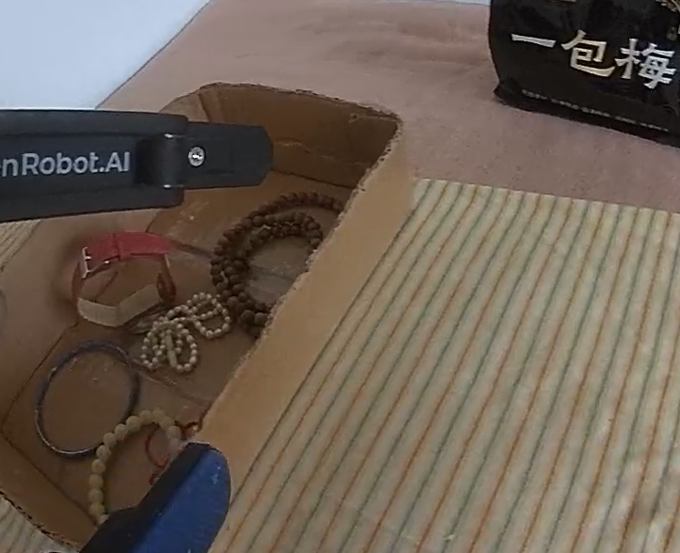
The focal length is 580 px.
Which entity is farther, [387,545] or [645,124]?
[645,124]

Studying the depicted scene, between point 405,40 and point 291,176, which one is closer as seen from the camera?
point 291,176

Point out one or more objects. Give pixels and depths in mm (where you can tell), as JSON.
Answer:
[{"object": "blue bangle", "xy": [89, 400]}, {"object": "bare striped cloth", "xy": [597, 381], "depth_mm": 241}, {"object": "box", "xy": [315, 287], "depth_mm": 253}]

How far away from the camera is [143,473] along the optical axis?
0.840 ft

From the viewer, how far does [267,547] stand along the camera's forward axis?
0.747ft

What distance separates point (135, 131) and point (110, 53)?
21.01 inches

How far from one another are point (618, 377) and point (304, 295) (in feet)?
0.478

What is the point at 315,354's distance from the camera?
0.281 meters

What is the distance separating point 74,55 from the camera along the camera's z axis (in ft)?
1.694

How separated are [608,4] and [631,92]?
62 mm

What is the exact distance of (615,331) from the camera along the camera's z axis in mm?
254

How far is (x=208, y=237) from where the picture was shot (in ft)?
1.158

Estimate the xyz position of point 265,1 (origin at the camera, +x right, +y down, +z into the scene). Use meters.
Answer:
(-0.096, -0.310, 0.606)

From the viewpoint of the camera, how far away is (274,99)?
347 mm

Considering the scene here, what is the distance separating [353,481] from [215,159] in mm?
150

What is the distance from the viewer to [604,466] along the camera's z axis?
212 mm

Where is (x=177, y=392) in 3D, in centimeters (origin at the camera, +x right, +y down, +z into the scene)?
(-8.5, 5.8, 28.4)

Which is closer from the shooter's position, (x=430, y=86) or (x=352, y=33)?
(x=430, y=86)
